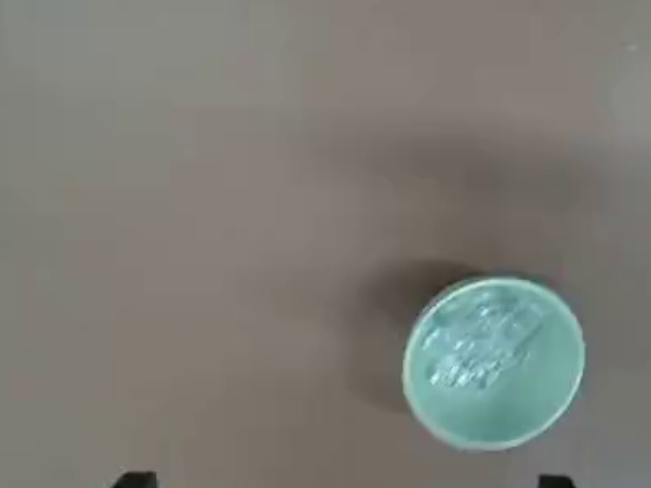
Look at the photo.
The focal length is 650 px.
(1) Looking down the gripper's axis, how far ahead of the tips is the small green bowl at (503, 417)?
(A) 15.9 in
(B) 11.1 in
Solution: (B)
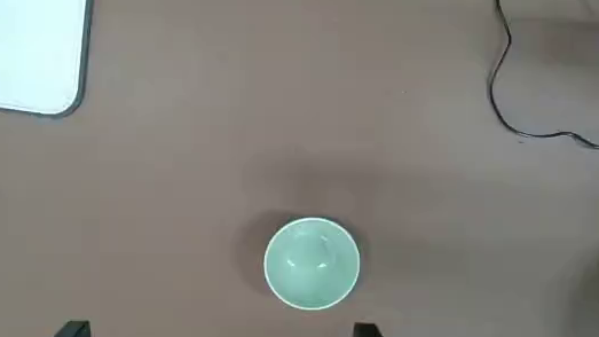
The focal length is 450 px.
(2) Looking down the gripper's axis, how far ahead of the tips is the small green bowl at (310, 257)?
(A) 17.0 in
(B) 29.8 in
Solution: (A)
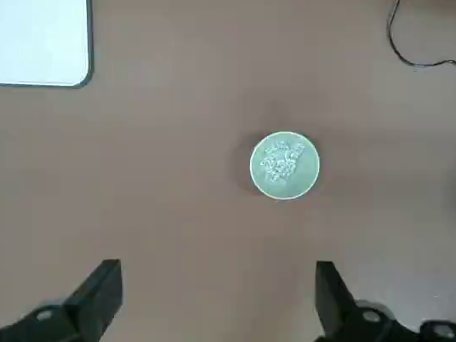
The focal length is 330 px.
(3) Looking down the gripper's axis, how far ahead of the tips is the small green bowl at (299, 182)?
(A) 11.6 in
(B) 24.0 in
(C) 16.7 in
Solution: (C)
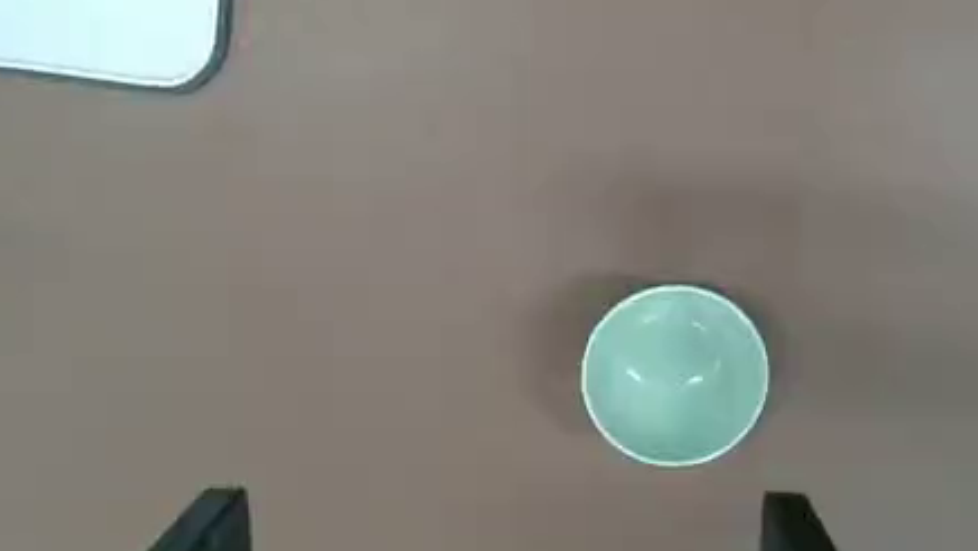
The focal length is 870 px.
(4) Looking down the gripper's axis, how far ahead of the tips is the small green bowl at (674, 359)?
(A) 26.3 in
(B) 16.9 in
Solution: (B)
